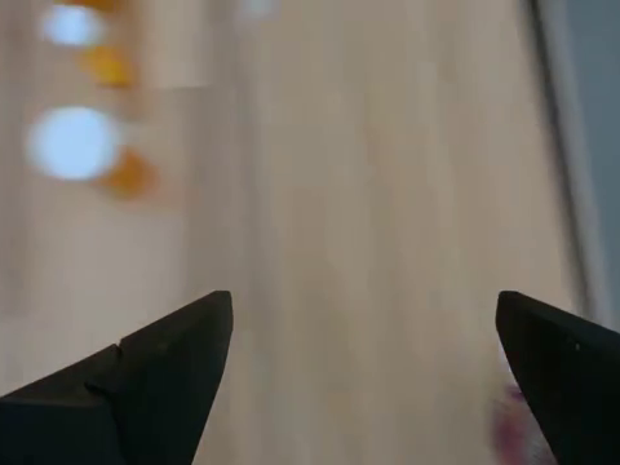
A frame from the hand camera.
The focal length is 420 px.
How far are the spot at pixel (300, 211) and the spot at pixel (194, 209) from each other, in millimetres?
Approximately 78 mm.
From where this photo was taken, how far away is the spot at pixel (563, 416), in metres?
It's roughly 0.079 m from the lens.
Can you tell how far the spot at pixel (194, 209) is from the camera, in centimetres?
The depth is 31.4 cm.
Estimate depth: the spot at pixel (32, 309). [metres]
Approximately 0.301 m.
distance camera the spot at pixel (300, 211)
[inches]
I'd estimate 12.3 in.
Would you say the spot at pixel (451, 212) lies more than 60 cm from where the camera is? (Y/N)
N.
